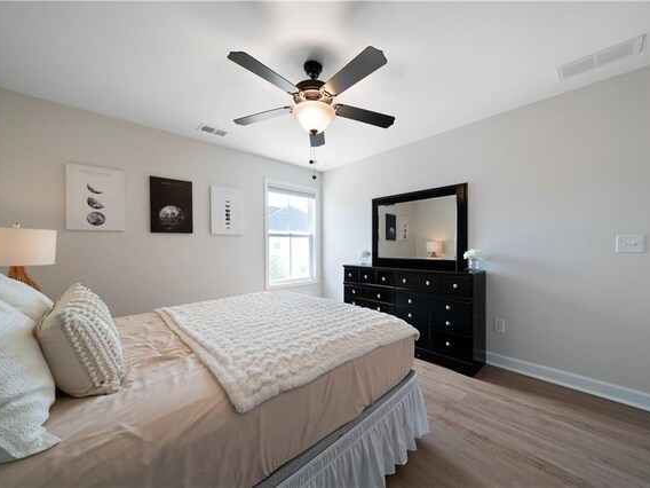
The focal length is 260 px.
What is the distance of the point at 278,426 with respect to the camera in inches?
38.3

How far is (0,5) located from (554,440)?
409 centimetres

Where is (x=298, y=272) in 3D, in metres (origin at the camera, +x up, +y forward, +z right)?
(-0.46, 4.35, -0.43)

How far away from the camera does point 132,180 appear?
282 centimetres

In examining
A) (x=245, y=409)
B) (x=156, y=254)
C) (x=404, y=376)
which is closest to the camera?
(x=245, y=409)

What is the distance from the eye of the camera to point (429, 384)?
228cm

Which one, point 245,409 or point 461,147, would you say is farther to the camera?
point 461,147

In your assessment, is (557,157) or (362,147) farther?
(362,147)

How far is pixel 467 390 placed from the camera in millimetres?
2167

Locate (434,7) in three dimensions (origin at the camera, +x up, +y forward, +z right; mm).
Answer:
(1307, 1416, 609)

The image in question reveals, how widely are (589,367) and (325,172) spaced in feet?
13.0

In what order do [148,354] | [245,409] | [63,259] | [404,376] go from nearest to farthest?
[245,409] < [148,354] < [404,376] < [63,259]

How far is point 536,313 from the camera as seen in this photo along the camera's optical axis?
92.9 inches

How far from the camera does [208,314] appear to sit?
188 centimetres

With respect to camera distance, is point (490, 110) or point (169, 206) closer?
point (490, 110)

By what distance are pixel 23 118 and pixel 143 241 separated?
4.33 feet

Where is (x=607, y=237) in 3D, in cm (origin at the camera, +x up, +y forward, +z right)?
(5, 202, 229)

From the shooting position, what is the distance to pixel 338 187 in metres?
4.26

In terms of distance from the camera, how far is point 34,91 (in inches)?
89.4

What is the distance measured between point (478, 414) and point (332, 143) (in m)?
3.10

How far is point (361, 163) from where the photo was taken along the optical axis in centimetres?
393

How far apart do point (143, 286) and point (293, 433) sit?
2593 mm

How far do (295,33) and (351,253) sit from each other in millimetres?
2905
